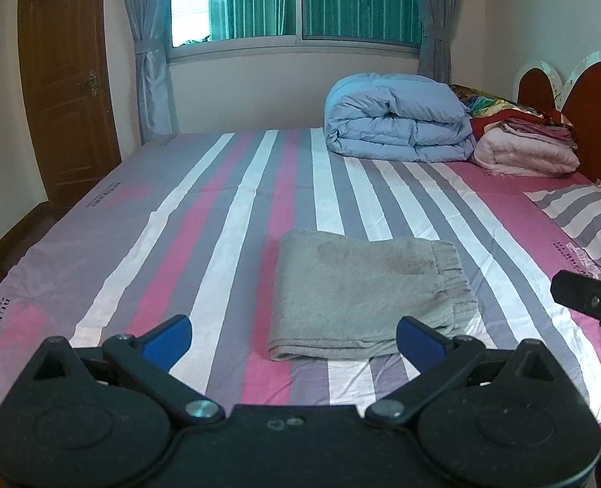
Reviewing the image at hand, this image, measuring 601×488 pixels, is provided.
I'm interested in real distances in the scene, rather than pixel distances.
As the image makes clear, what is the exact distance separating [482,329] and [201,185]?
82.5 centimetres

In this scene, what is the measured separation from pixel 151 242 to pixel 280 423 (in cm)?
67.9

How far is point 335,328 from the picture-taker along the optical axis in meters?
0.399

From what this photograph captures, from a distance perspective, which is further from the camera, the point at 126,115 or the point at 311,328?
the point at 126,115

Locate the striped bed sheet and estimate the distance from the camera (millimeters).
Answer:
(202,228), 694 millimeters

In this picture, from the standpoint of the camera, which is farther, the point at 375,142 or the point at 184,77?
the point at 184,77

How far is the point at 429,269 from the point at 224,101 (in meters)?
1.764

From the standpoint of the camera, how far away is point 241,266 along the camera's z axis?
0.578 meters

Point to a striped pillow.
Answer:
[591, 220]

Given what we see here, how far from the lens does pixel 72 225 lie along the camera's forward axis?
725mm

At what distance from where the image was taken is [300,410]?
0.060m

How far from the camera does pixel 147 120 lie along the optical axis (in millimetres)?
1680

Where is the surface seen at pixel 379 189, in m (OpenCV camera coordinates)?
(0.221, -0.153, 0.849)

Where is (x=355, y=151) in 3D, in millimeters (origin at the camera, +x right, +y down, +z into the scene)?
(194, -325, 1061)

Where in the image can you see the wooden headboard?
[599, 127]

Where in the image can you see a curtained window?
(295, 0)

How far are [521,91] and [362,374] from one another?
1799 mm

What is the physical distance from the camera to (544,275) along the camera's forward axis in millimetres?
527

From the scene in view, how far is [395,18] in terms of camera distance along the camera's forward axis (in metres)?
1.600

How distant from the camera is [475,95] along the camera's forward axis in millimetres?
1135

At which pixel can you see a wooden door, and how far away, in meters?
(67, 85), 1.578 meters

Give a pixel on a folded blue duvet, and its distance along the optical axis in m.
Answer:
(401, 120), 1.031 m

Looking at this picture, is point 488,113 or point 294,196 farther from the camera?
point 488,113
